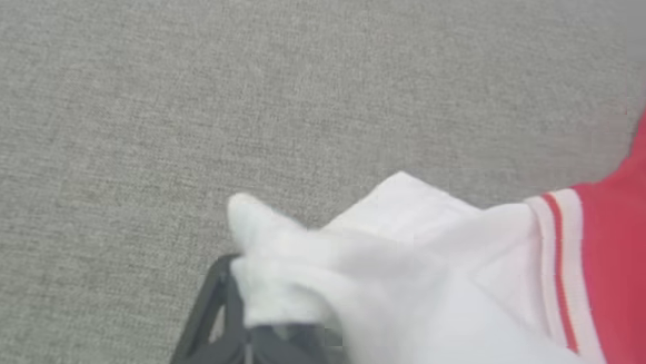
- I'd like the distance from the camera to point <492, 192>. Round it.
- Estimated at 8 inches.
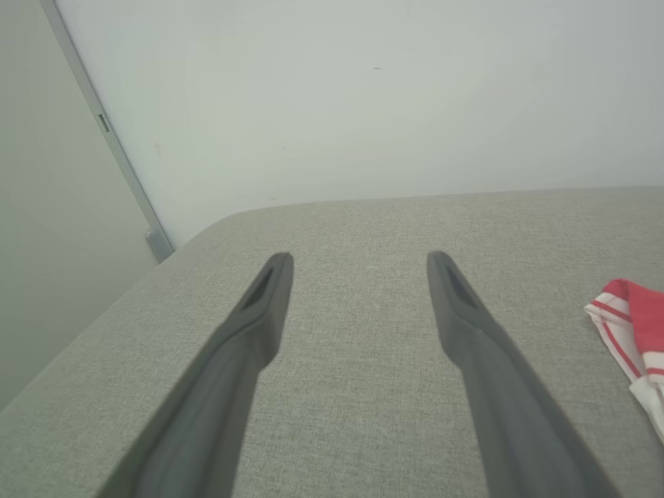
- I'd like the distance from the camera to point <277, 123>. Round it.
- Estimated at 27 inches.
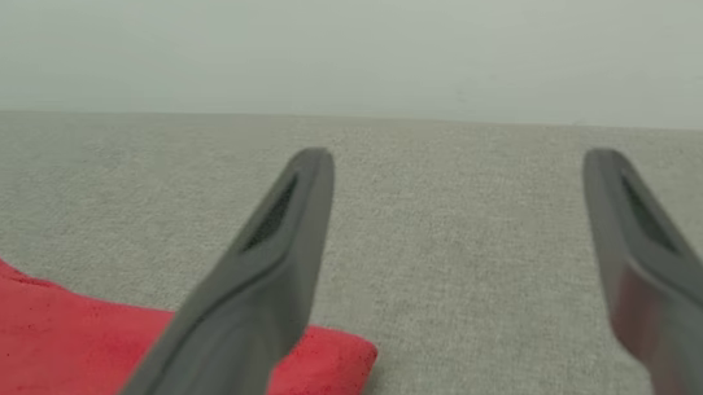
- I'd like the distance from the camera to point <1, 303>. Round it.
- Estimated at 13 inches.
